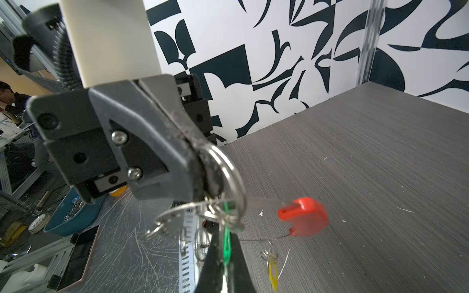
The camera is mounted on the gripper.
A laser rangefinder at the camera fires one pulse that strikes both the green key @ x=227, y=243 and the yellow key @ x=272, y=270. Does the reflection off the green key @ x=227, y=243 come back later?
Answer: no
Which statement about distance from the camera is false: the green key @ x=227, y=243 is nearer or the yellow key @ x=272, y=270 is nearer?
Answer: the yellow key is nearer
